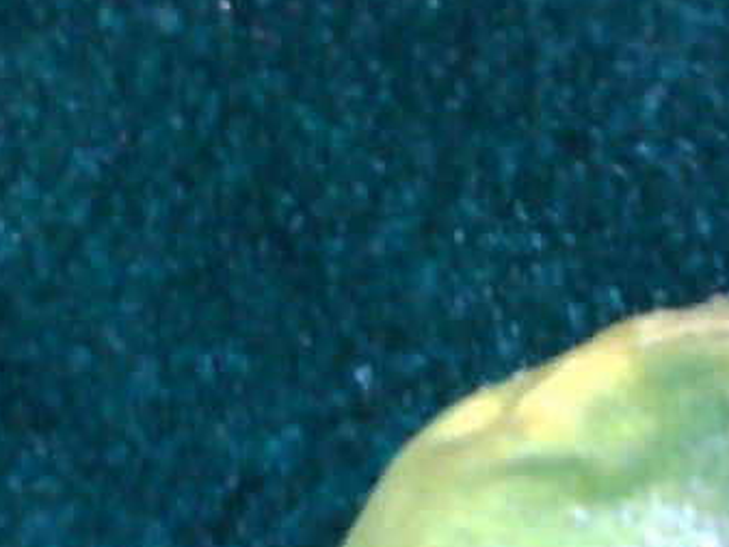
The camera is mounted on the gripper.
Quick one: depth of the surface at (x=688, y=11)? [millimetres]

121 millimetres.

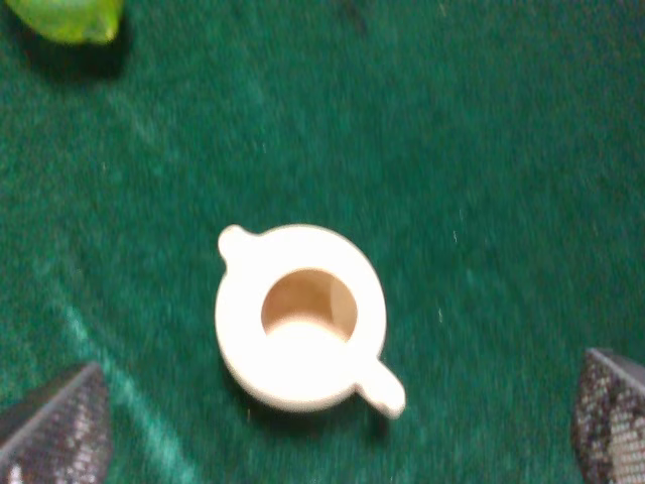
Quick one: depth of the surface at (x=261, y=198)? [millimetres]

352 millimetres.

